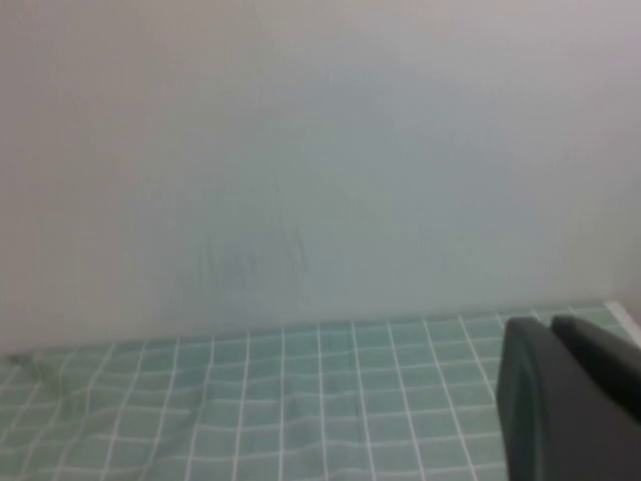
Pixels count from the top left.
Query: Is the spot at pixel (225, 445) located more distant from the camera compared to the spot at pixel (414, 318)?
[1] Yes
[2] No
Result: 2
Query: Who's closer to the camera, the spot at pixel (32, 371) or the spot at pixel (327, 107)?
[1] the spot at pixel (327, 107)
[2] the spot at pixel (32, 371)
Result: 1
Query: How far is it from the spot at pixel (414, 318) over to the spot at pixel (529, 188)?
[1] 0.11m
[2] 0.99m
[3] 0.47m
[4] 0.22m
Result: 4
